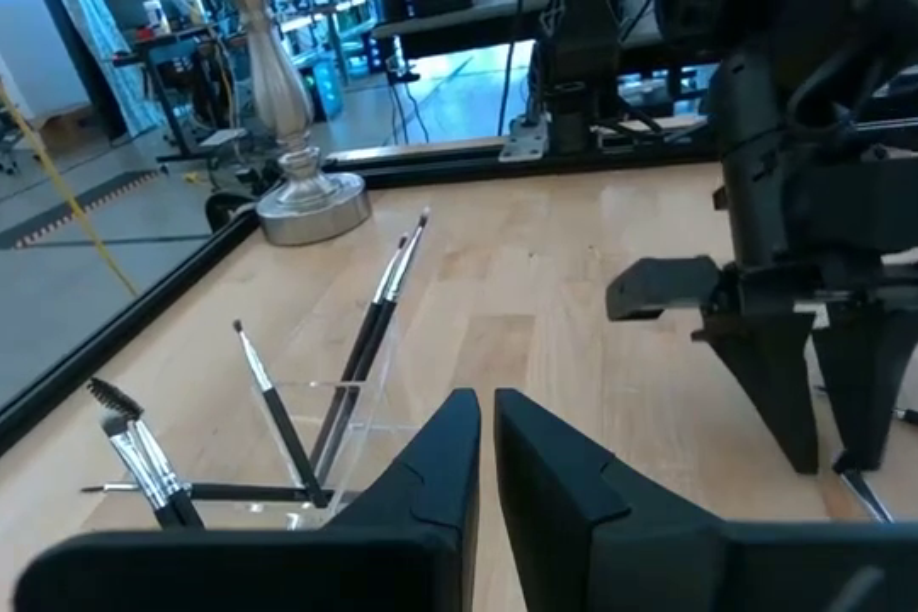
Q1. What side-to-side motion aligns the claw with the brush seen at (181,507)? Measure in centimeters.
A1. Should be 9.8 centimeters to the left.

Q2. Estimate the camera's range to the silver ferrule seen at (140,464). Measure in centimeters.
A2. Around 19.6 centimeters.

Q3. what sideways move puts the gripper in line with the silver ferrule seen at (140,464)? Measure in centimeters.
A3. Roughly 11.3 centimeters to the left for the silver ferrule seen at (140,464).

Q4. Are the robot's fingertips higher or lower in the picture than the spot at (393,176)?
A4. In the picture, the robot's fingertips appear lower than the spot at (393,176).

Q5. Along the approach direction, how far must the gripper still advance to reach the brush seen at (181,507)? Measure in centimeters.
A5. Looks like 6.5 centimeters.

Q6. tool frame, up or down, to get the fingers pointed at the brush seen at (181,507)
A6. For pointing at the brush seen at (181,507), the required vertical shift in the gripper frame is down.

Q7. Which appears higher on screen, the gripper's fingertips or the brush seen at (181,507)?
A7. The gripper's fingertips are higher in the frame.

